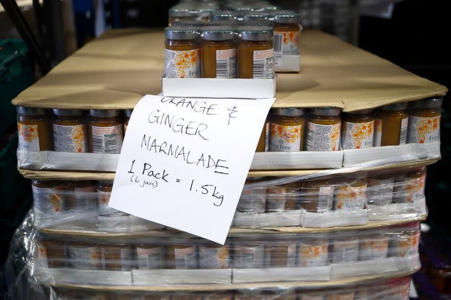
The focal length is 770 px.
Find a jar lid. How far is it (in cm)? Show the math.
Pixel: (427, 103)
Opposite edges: (409, 105), (442, 101)
Apparent size = √((442 - 409)² + (105 - 101)²) = 33 px
Physical size ≈ 6.2 cm
Distance = focal length × physical size / apparent size = 770 × 6.2 / 33 = 144.7 cm
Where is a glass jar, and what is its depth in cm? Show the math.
Pixel: (256, 52)
Opposite edges: (255, 26), (256, 78)
Apparent size = √((256 - 255)² + (78 - 26)²) = 52 px
Physical size ≈ 9.3 cm
Distance = focal length × physical size / apparent size = 770 × 9.3 / 52 = 137.7 cm
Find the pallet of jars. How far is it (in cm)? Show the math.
Pixel: (274, 142)
Opposite edges: (20, 138), (436, 135)
Apparent size = √((436 - 20)² + (138 - 135)²) = 416 px
Physical size ≈ 74.3 cm
Distance = focal length × physical size / apparent size = 770 × 74.3 / 416 = 137.5 cm
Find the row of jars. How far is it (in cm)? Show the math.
Pixel: (237, 250)
Opposite edges: (39, 259), (417, 245)
Apparent size = √((417 - 39)² + (259 - 245)²) = 378 px
Physical size ≈ 71.5 cm
Distance = focal length × physical size / apparent size = 770 × 71.5 / 378 = 145.6 cm
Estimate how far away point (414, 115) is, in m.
1.40
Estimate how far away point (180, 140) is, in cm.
133.5
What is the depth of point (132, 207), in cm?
134.8
